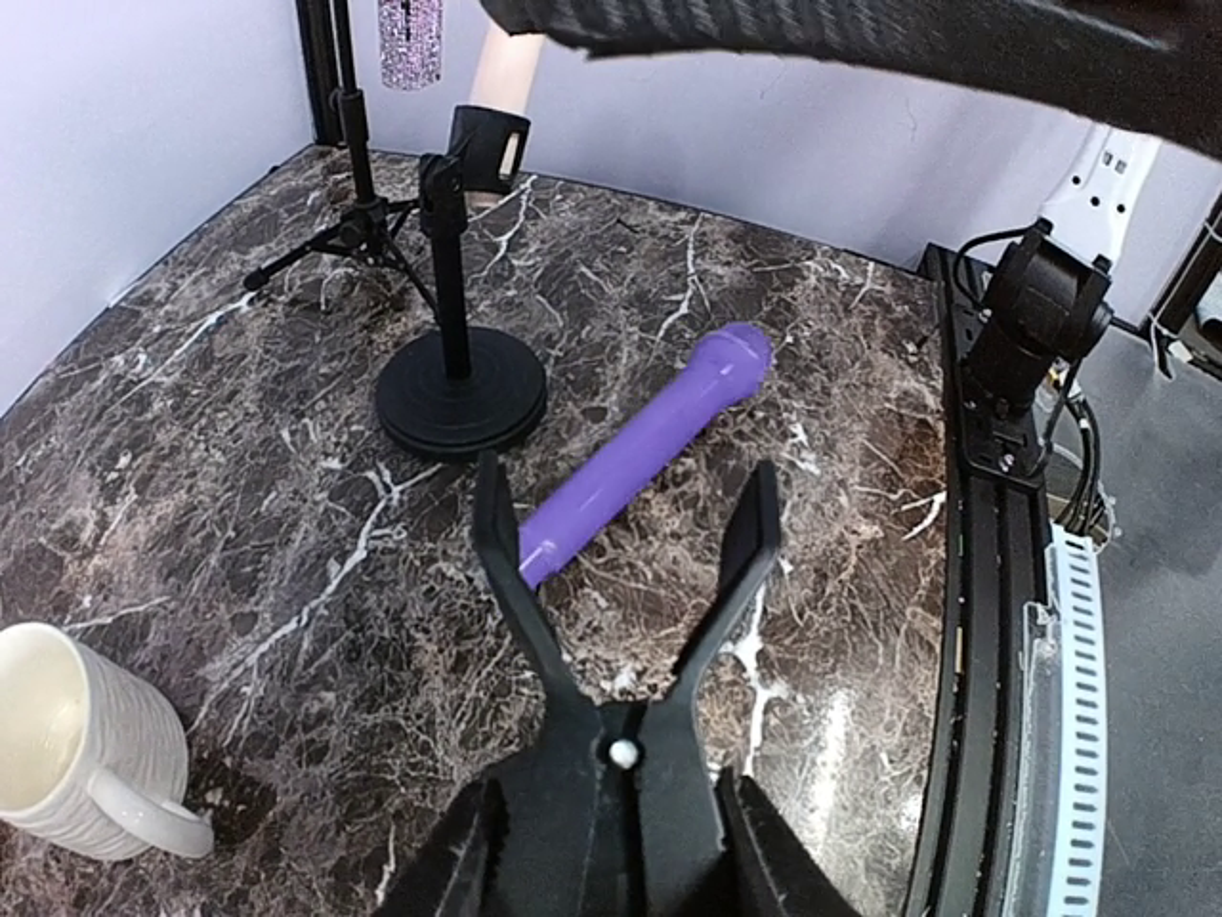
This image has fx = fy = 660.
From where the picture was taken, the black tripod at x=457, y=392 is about 39.9 centimeters away.
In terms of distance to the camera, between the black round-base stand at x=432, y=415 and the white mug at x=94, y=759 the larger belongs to the black round-base stand.
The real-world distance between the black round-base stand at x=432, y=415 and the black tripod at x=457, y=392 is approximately 2.3 centimeters.
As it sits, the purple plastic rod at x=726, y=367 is 4.7 centimeters tall.
